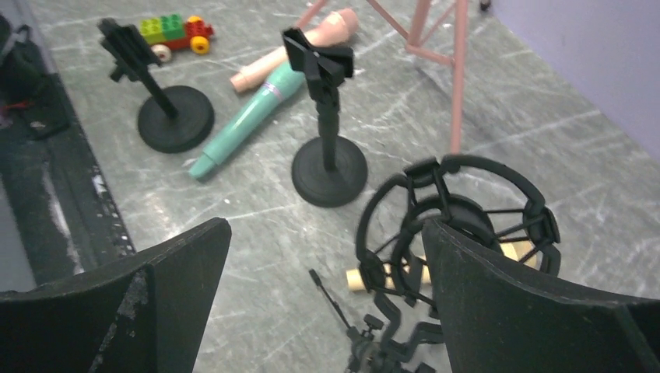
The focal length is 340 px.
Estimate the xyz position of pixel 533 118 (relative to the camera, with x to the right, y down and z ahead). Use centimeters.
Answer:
(31.3, -10.6, 53.2)

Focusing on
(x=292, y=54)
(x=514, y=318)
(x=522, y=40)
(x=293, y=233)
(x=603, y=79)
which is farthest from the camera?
(x=522, y=40)

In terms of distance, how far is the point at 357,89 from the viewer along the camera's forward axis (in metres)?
0.549

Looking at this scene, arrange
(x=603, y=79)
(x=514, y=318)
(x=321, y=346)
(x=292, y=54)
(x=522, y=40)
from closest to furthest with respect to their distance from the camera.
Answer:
(x=514, y=318)
(x=292, y=54)
(x=321, y=346)
(x=603, y=79)
(x=522, y=40)

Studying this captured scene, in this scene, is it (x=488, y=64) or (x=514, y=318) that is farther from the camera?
(x=488, y=64)

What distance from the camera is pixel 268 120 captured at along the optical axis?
0.525m

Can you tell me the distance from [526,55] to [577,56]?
0.076 m

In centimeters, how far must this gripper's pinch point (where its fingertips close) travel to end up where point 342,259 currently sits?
30.7

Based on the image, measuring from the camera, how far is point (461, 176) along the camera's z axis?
1.615 ft

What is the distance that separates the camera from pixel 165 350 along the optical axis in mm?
97

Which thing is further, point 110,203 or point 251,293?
point 110,203

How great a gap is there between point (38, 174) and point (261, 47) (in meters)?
0.386

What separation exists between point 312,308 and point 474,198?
0.888ft

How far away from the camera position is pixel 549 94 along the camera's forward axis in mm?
550

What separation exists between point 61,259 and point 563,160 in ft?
2.358

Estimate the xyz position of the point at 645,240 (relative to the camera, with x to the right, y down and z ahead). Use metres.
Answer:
(0.426, 0.076, 0.460)

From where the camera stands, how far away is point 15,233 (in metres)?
0.448

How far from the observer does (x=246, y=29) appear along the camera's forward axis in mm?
596

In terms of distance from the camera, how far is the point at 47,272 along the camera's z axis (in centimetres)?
42.9

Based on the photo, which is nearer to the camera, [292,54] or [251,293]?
[292,54]

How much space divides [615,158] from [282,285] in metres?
0.527

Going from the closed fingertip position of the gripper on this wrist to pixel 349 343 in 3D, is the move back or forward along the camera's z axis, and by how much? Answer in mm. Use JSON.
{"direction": "forward", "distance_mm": 258}

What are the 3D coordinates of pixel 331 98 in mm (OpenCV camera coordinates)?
(-4, -82, 320)

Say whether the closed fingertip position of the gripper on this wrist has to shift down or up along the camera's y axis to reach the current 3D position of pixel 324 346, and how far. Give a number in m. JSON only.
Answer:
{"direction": "down", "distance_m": 0.177}

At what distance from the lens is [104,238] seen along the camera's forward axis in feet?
1.477

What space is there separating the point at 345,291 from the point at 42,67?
24.02 inches

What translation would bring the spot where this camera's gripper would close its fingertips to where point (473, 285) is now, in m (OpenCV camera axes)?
(0.044, 0.010, -0.054)
